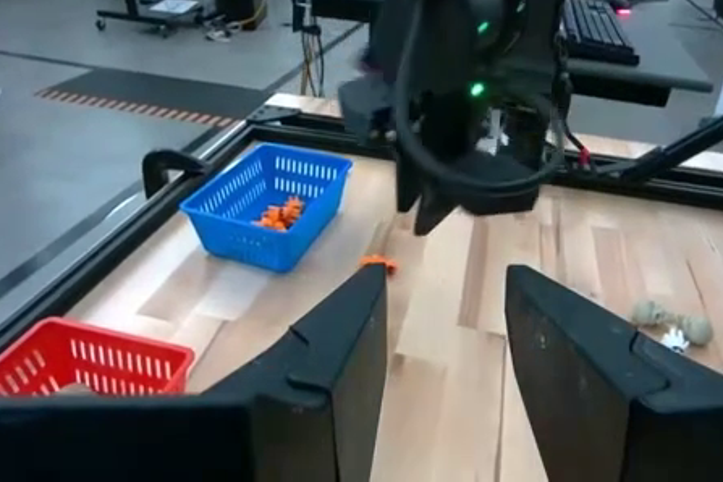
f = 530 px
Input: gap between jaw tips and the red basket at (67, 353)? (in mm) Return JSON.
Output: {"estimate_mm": 347}
